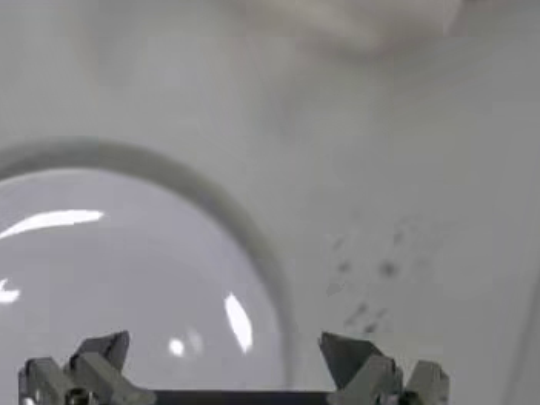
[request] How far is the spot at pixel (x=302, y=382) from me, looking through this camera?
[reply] 43.6 cm
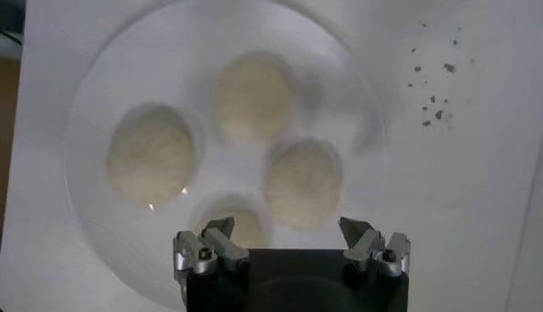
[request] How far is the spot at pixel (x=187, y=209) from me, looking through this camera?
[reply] 29.6 cm
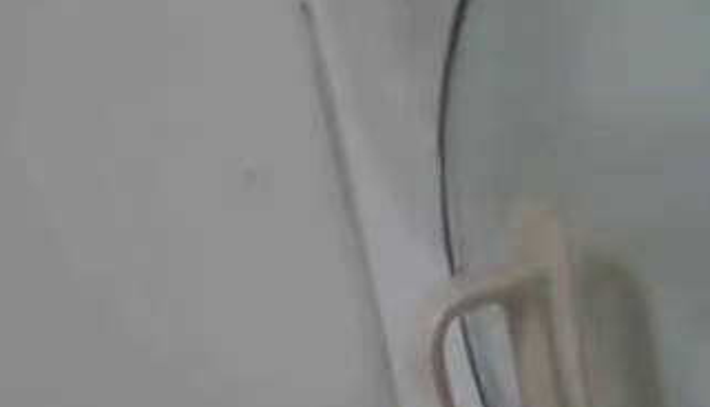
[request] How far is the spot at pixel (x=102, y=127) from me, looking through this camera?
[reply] 50.5 cm
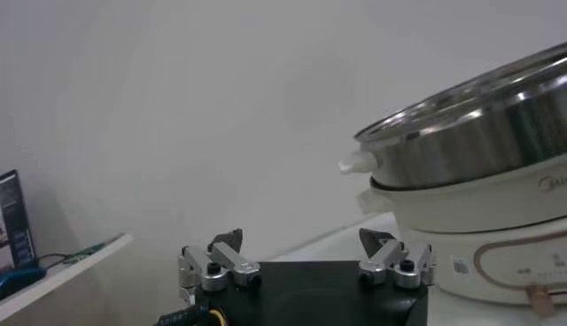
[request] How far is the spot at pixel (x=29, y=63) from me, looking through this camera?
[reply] 68.2 cm
